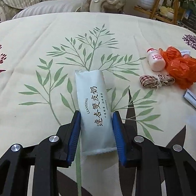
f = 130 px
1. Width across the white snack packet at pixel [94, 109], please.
The white snack packet at pixel [94, 109]: about 2.8 centimeters.
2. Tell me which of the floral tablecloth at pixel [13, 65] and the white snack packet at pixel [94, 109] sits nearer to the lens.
Looks like the white snack packet.
